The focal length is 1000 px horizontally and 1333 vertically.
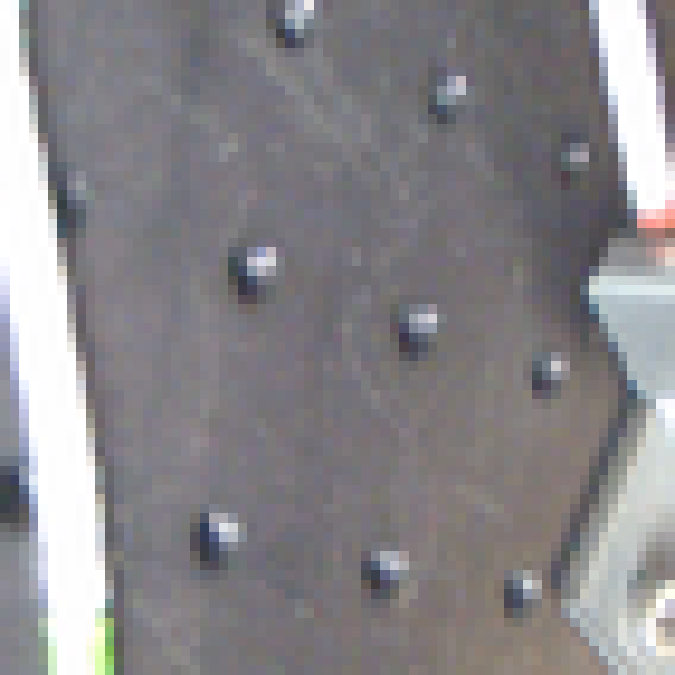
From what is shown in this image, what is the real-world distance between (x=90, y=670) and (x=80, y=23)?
0.05m

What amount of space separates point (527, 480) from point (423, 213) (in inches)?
1.31

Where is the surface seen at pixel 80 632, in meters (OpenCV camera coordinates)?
(-0.028, 0.024, 0.104)

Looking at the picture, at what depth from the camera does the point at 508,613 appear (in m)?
0.14

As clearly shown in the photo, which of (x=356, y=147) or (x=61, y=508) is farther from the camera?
(x=356, y=147)

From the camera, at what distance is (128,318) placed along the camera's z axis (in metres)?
0.11

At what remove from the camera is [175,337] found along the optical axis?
11.2 centimetres

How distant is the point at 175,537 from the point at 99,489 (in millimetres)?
10

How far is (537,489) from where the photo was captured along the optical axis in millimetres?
141

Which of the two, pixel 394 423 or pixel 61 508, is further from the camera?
pixel 394 423

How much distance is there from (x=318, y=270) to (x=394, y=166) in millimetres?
15

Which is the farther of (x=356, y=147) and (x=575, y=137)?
(x=575, y=137)

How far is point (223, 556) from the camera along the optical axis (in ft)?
0.38

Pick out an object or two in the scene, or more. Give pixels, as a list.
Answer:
- cable [42, 194]

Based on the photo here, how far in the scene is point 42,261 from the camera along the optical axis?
0.10 meters

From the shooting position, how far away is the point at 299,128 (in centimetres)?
12.0

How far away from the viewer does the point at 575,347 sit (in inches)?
5.69

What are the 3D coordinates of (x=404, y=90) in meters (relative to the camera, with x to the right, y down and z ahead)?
(0.009, -0.024, 0.128)
